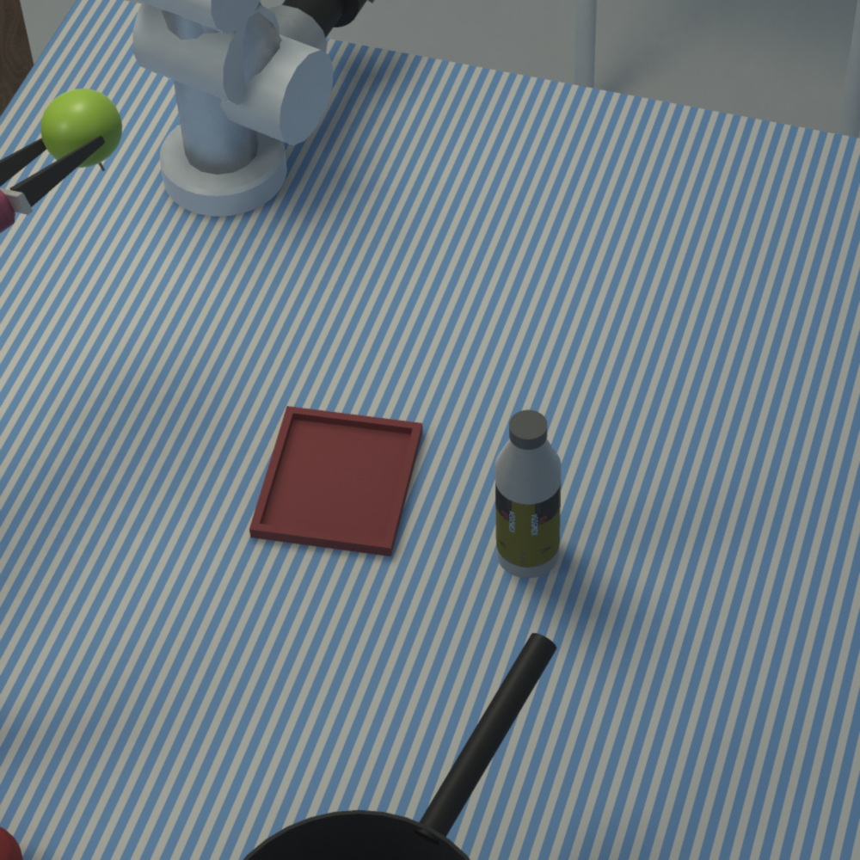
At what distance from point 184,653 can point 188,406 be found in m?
0.265

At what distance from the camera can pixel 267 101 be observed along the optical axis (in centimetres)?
200.6

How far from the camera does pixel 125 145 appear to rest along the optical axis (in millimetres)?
2184

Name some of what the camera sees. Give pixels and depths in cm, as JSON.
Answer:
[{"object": "tray", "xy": [337, 481], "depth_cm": 189.8}]

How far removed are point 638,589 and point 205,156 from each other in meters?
0.609

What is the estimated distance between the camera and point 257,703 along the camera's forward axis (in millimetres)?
1758

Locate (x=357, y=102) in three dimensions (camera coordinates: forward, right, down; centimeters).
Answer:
(221.4, -7.3, -32.8)

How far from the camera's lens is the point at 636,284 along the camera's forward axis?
2.040m

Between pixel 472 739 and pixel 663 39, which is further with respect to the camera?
pixel 663 39

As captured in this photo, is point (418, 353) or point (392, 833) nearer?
point (392, 833)

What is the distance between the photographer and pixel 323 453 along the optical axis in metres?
1.918

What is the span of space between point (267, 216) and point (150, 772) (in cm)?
61.7

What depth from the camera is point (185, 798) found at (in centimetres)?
170.4

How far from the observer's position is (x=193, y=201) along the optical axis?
2.102 metres

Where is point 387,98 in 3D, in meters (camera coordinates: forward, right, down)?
(2.216, -0.043, -0.333)

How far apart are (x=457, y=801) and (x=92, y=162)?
60.1 cm

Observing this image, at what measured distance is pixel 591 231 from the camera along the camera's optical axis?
2.086 m

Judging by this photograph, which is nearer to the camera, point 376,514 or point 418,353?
point 376,514
